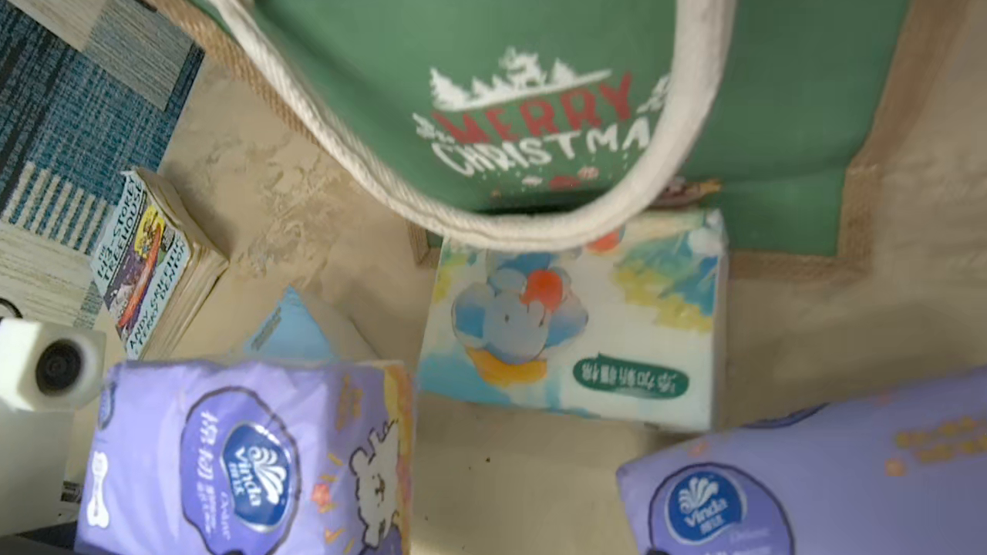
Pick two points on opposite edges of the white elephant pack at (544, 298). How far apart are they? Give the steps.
True span ≈ 13.6 cm
Opposite edges: (436, 284), (721, 323)
Apparent span = √((721 - 436)² + (323 - 284)²) = 288 px
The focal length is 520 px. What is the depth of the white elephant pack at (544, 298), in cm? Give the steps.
Depth = focal length · true span / apparent span = 520 · 13.6 / 288 = 24.6 cm
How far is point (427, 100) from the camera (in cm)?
19.6
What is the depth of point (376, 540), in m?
0.133
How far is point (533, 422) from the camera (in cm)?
29.4
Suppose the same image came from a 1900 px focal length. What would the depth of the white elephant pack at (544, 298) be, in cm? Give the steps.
Depth = focal length · true span / apparent span = 1900 · 13.6 / 288 = 89.7 cm
